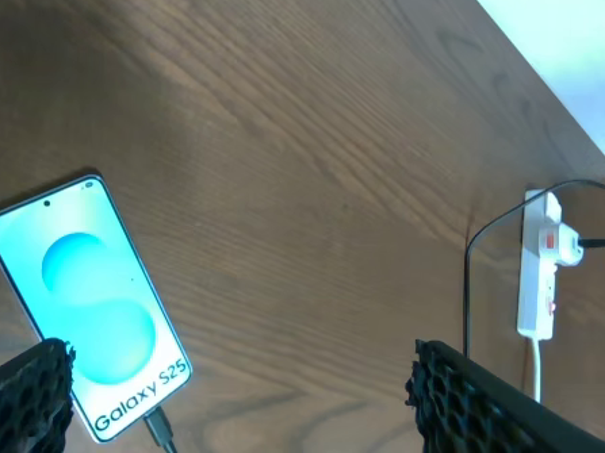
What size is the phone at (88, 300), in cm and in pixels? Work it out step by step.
True size ≈ 14.6 cm
Edges: (37, 194), (143, 415)
Size in the image = √((143 - 37)² + (415 - 194)²) = 245 px
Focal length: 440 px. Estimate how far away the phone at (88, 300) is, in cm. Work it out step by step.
Distance from the camera = focal length · true size / size in the image = 440 · 14.6 / 245 = 26.2 cm
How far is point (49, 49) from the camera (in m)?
0.258
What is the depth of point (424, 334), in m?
0.461
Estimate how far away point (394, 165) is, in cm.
45.2
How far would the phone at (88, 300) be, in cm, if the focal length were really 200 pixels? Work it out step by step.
Distance from the camera = focal length · true size / size in the image = 200 · 14.6 / 245 = 11.9 cm
